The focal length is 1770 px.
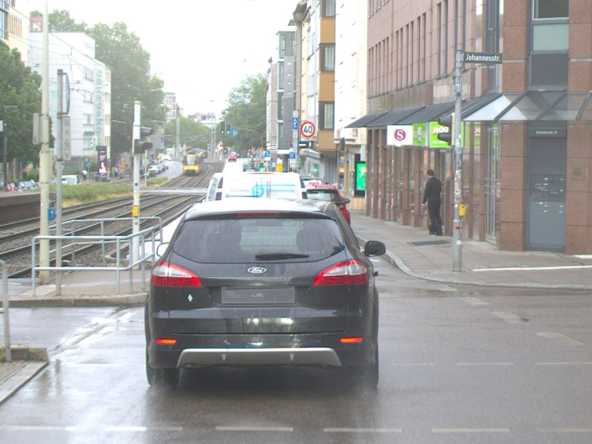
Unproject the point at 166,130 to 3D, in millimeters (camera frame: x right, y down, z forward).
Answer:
(-2458, -1719, 33445)

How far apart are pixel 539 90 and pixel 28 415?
24.8 metres

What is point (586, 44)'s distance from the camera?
34903 millimetres

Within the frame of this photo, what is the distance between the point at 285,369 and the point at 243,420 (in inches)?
23.0

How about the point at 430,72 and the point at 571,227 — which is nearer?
the point at 571,227

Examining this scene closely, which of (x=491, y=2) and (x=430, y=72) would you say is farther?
(x=430, y=72)

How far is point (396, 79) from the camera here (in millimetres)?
66129

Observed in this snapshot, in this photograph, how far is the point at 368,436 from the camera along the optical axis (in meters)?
12.6

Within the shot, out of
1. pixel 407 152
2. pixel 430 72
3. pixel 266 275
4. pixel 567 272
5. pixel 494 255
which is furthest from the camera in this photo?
pixel 407 152

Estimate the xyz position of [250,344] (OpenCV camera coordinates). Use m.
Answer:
(-0.33, 0.87, 12.67)

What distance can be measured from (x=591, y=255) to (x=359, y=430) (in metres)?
21.9

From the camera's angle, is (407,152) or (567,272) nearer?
(567,272)

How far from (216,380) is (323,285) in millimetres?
1047

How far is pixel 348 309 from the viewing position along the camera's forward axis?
500 inches

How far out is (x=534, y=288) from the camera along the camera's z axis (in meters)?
26.8

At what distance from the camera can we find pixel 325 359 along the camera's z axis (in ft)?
41.3

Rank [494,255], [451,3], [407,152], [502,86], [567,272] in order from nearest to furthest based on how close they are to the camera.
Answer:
[567,272] < [494,255] < [502,86] < [451,3] < [407,152]

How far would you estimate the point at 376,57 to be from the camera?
253 feet

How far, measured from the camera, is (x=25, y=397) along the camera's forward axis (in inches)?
518

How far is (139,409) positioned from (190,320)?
0.76 metres

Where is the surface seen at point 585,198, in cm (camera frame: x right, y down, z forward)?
(573, -46, 3498)

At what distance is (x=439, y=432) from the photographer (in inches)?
456

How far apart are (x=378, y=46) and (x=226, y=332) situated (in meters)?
65.1
